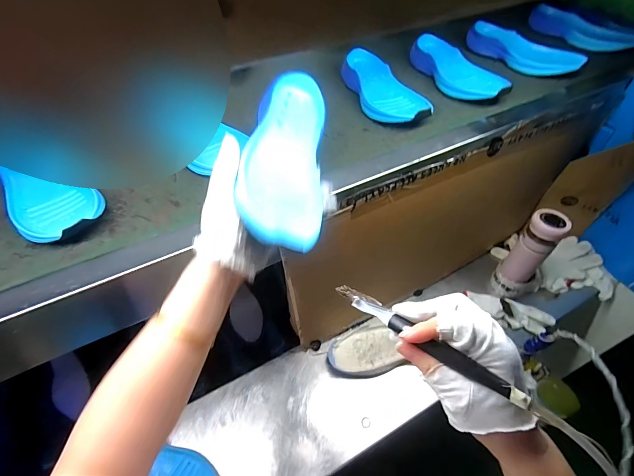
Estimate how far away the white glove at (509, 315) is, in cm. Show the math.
Endpoints: (464, 292), (556, 322)
Real size ≈ 21.9 cm
Apparent size = √((556 − 464)² + (322 − 292)²) = 97 px
Focal length ≈ 330 px
Distance = focal length × real size / apparent size = 330 × 21.9 / 97 = 74.5 cm
